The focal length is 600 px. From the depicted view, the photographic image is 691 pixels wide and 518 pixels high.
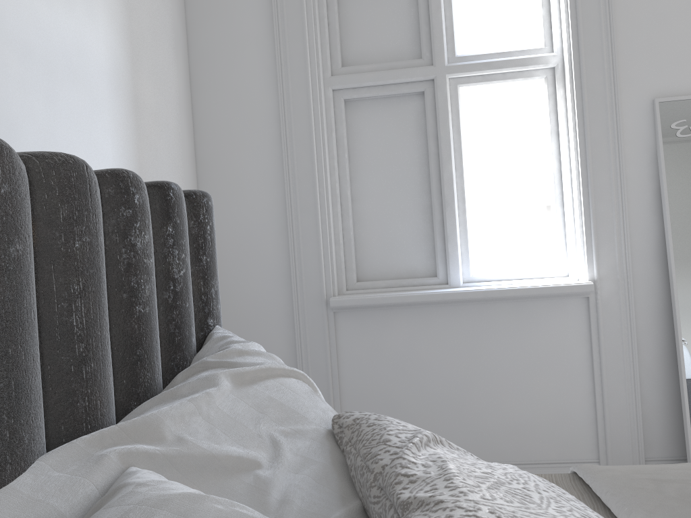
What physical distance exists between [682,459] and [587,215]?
1.08 meters

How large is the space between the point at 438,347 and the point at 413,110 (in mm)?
1072

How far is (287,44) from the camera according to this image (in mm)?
2617

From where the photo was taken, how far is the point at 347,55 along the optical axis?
2.76 meters

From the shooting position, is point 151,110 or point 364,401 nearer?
point 151,110

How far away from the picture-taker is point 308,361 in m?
2.62

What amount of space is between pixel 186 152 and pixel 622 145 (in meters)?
1.83

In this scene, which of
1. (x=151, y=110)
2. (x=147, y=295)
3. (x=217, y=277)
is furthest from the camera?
(x=151, y=110)

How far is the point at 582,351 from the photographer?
2.51 m

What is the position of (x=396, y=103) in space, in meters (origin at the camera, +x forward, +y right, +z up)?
(2.74, 0.23, 0.70)

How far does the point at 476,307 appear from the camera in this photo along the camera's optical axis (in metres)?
2.56

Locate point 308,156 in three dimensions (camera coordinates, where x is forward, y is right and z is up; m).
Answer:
(2.61, -0.16, 0.44)

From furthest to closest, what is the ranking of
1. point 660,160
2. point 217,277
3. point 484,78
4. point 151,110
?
point 484,78, point 660,160, point 151,110, point 217,277

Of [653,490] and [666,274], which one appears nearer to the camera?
[653,490]

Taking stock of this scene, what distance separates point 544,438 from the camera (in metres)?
2.53

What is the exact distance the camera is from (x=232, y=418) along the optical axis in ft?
3.01

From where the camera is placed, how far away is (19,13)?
4.98ft

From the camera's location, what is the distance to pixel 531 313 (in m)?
2.53

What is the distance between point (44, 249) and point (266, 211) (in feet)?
6.31

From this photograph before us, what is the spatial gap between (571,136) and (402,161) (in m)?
0.73

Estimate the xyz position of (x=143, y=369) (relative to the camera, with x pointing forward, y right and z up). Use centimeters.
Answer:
(95, -32, -18)

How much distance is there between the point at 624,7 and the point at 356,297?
5.37 ft
